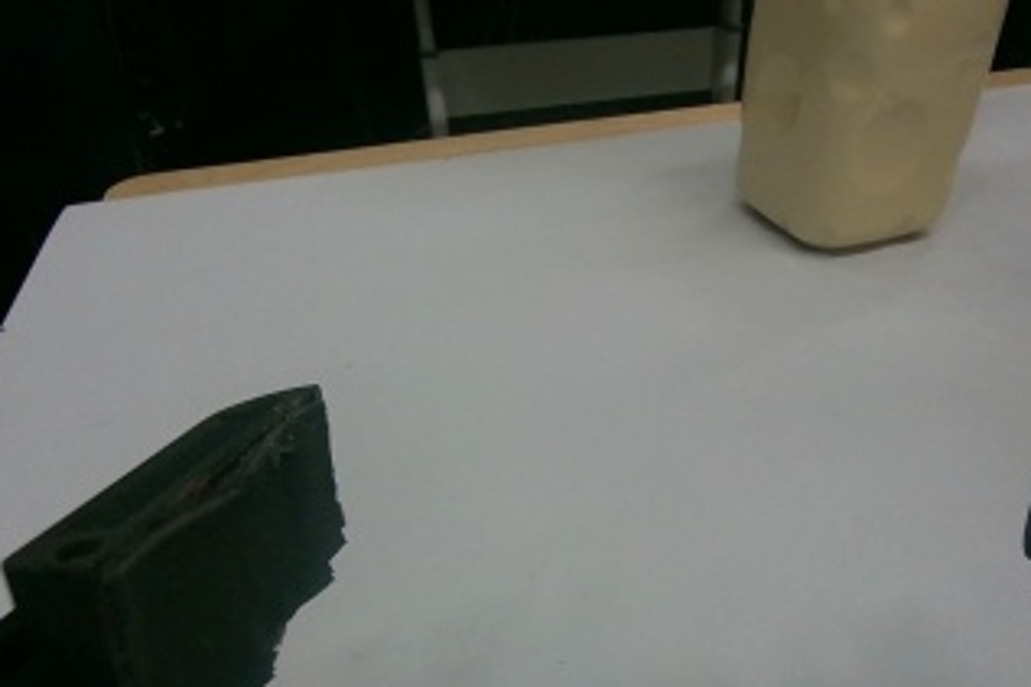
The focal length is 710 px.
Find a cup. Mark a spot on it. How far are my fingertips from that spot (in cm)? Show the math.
Where the fingertips would meet: at (675, 438), depth ≈ 11.4 cm
Cup: at (866, 112), depth ≈ 28.0 cm
Ahead = object depth - fingertip depth = 28.0 - 11.4 = 16.6 cm
Right of the fingertips ≈ 9.1 cm
Down from the fingertips ≈ -11.9 cm
Straight-line distance = √(ahead² + right² + down²) = √(16.6² + 9.1² + (-11.9)²) = 22.4 cm
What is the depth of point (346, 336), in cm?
27.2
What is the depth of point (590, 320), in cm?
28.0
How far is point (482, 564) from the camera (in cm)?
18.7
